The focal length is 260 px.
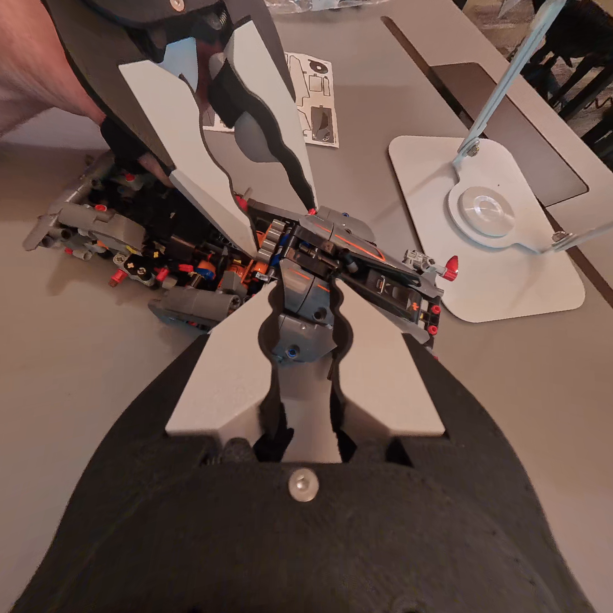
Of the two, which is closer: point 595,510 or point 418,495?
point 418,495

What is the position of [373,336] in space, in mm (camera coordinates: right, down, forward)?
(24, 11, 93)

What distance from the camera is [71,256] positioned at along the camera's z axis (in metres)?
0.192

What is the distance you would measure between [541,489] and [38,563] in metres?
0.319

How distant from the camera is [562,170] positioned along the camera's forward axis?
0.333 m

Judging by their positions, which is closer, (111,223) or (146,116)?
(146,116)

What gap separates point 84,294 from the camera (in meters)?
0.184

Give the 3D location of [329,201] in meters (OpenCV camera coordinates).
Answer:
(0.022, -0.103, 0.252)

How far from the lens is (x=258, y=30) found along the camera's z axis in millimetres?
136

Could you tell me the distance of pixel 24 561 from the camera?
134mm

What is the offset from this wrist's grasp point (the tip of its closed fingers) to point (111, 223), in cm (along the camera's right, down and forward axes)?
(-12.0, -3.6, 0.6)

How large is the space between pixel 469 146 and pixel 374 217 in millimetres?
136

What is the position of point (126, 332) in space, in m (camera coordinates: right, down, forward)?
(-0.126, 0.018, 0.181)

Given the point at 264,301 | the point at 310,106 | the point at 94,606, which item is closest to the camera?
the point at 94,606

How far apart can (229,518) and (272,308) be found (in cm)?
7.2

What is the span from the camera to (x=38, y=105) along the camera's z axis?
0.170 meters

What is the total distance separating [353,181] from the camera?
26.6 cm

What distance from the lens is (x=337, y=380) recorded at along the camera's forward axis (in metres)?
0.076

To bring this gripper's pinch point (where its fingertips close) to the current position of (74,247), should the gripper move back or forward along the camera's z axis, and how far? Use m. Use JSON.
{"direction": "forward", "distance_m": 0.028}

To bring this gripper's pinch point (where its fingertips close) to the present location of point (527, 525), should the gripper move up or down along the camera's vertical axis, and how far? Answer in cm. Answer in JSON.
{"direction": "down", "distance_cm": 5.5}

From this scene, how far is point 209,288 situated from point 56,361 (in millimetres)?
107

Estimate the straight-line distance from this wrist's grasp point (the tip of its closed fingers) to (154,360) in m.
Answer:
0.120

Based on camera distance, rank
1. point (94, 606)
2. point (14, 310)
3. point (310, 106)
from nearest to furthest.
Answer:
point (94, 606)
point (14, 310)
point (310, 106)

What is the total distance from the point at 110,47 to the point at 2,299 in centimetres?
17.6

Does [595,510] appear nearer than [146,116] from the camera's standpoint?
No

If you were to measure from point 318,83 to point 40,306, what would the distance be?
35.7cm

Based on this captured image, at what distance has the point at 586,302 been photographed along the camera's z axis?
26.2 cm
